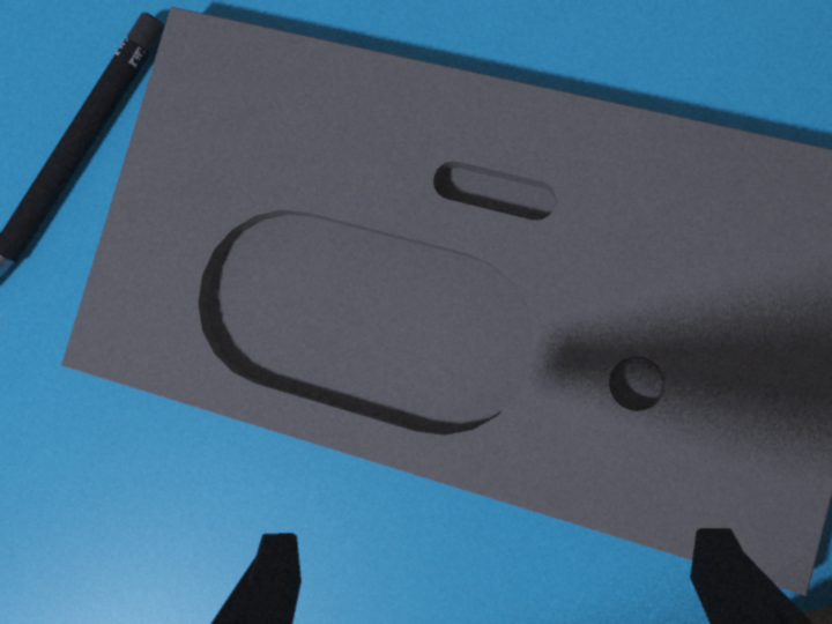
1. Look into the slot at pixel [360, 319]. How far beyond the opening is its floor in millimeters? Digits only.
6
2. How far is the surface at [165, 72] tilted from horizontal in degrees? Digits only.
0
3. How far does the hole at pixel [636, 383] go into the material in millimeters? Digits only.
7
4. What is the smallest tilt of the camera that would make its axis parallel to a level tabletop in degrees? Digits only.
80
